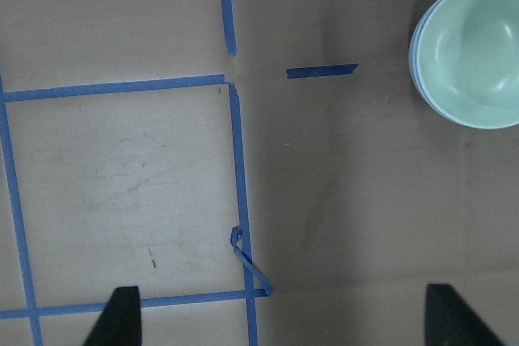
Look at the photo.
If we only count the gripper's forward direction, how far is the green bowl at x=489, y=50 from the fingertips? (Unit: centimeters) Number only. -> 32.1
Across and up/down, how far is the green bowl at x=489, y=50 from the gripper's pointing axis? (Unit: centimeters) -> right: 23.0; up: 9.8
